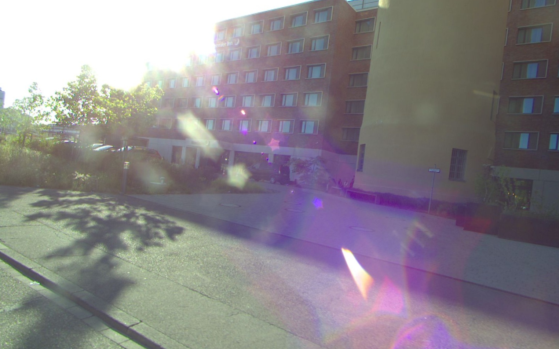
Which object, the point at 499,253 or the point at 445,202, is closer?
the point at 499,253

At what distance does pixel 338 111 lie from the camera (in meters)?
40.9

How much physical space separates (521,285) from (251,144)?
39.7 m

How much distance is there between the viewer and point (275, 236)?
27.6ft

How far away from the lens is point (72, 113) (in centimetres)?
2203

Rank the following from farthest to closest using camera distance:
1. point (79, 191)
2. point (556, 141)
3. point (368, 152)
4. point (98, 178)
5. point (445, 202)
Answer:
1. point (556, 141)
2. point (368, 152)
3. point (445, 202)
4. point (98, 178)
5. point (79, 191)

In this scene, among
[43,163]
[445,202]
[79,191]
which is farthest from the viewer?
[445,202]

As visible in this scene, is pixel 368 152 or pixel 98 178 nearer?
pixel 98 178

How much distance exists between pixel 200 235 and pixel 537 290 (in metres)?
6.34

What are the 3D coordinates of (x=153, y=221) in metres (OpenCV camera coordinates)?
(-2.89, 1.04, 8.32)

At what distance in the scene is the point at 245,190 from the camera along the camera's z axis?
17.4 meters

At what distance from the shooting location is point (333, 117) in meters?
40.2

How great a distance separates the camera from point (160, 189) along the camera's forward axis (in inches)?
558

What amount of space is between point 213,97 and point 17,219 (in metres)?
45.4

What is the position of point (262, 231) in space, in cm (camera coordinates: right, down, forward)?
(-41, 135, 882)

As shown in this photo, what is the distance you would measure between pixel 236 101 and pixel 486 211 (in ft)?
125

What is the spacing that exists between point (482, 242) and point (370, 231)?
350cm

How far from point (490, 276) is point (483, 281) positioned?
0.47 m

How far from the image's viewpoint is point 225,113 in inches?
1900

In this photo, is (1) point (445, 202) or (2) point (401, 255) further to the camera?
(1) point (445, 202)

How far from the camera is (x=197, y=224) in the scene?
868 centimetres

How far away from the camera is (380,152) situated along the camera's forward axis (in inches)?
934

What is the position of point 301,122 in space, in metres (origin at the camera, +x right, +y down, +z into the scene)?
(2.46, -5.66, 40.96)
